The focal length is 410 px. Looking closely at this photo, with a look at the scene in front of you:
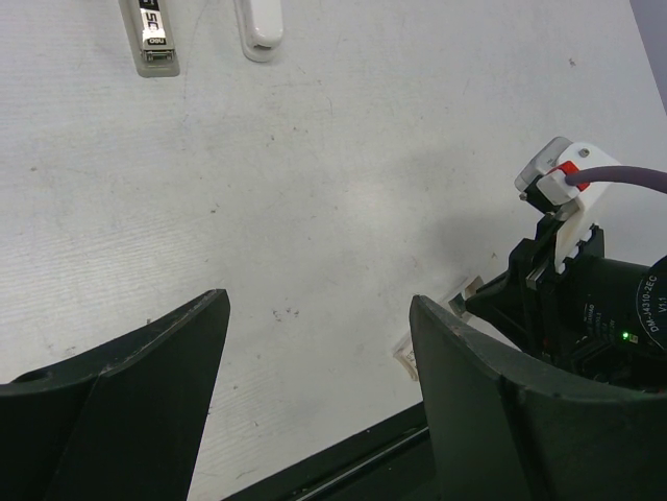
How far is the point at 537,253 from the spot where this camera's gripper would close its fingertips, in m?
0.19

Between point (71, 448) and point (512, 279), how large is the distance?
293mm

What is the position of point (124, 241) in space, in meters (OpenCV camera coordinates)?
(-0.153, -0.010, 0.302)

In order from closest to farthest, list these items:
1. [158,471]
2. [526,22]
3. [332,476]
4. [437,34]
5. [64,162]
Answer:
1. [158,471]
2. [64,162]
3. [332,476]
4. [437,34]
5. [526,22]

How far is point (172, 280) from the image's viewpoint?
311 millimetres

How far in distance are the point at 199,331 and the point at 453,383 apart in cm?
7.2

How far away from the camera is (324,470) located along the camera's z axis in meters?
0.34

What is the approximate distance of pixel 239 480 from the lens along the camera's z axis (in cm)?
30.8

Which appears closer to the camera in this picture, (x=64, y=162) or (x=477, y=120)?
(x=64, y=162)

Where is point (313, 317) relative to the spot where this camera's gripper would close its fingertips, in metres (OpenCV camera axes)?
(-0.010, 0.036, 0.201)

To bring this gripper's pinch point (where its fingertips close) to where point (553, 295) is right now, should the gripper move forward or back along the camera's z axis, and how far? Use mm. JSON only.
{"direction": "forward", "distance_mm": 122}

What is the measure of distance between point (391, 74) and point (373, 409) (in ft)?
1.08

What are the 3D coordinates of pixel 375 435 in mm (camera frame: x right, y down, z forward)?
(39, 158, 359)

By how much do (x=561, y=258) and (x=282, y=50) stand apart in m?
0.29

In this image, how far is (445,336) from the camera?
0.337ft

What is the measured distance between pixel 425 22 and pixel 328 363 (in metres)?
0.38

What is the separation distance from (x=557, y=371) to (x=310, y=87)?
1.167 feet

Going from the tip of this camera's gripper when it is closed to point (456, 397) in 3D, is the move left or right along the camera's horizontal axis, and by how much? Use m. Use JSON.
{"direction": "right", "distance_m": 0.034}

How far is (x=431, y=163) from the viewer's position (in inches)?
16.71

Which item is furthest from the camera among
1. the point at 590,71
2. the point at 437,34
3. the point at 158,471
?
the point at 590,71

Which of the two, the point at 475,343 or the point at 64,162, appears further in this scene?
the point at 64,162

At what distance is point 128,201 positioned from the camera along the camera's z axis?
30.7 centimetres

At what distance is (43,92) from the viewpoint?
0.29 meters

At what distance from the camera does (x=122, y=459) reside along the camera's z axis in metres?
0.08

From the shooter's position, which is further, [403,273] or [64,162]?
[403,273]

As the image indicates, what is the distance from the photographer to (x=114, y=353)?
0.289 feet

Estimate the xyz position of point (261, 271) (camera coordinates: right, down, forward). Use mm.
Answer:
(-58, 14, 339)
